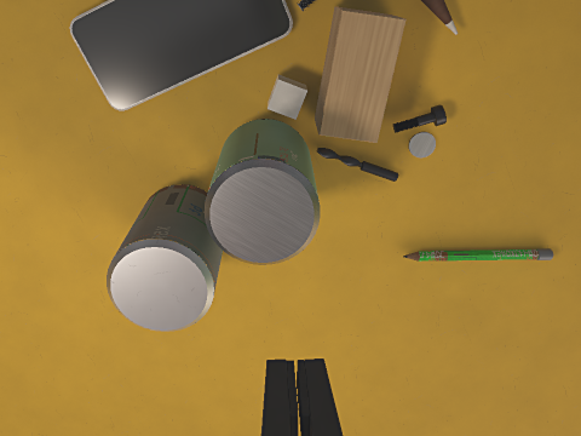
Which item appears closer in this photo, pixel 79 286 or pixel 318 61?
pixel 318 61

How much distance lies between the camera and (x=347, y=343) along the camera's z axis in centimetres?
50.7

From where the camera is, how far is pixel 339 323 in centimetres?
49.7

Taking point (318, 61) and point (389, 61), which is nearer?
point (389, 61)

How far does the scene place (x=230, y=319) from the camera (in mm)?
492

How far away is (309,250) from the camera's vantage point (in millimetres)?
464

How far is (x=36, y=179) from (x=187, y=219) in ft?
0.506

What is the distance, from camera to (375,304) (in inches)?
19.25

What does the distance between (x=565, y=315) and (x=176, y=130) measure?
389 millimetres

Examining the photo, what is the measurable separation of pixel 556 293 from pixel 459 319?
0.286ft

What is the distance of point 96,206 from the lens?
44.2 cm

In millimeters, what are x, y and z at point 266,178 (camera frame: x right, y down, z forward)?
(-15, -24, 319)

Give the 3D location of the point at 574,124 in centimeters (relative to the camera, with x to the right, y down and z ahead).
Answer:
(22.2, -7.3, 42.4)

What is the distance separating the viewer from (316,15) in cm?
38.4

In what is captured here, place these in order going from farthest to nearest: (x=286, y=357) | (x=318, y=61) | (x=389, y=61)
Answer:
(x=286, y=357) → (x=318, y=61) → (x=389, y=61)

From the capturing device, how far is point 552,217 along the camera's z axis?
457mm

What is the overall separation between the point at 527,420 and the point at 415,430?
0.112m
